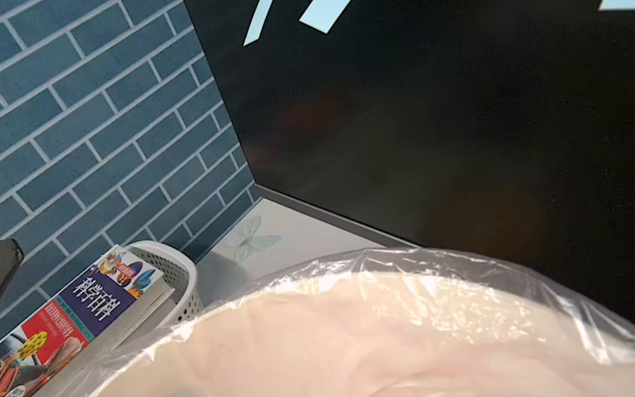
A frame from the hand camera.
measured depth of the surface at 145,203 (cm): 72.3
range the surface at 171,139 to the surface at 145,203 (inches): 4.5
